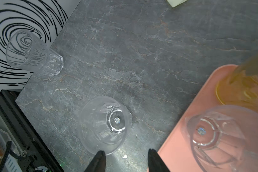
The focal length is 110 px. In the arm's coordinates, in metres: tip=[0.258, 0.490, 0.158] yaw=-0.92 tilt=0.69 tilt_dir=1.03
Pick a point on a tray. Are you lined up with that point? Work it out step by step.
Tray: pixel (180, 157)
Spot straight below the gripper: (144, 130)
Gap right in the picture: about 0.067 m
Gap up in the picture: about -0.045 m
Picture right, in the arm's axes = (cos(yaw), sin(yaw)) = (cos(-0.92), sin(-0.92)) = (0.606, -0.796)
Picture up, in the arm's axes = (-sin(yaw), cos(yaw)) = (0.796, 0.606)
Move = gap right * picture right + gap up * picture up = 0.067 * (0.606, -0.796) + (-0.045) * (0.796, 0.606) = (0.005, -0.081) m
Target = tip + move = (0.258, 0.490) + (0.005, -0.081) = (0.263, 0.409) m
Distance to move = sqrt(0.005^2 + (-0.081)^2) = 0.081 m
Lined up (within 0.02 m)? 0.081 >= 0.02, so no
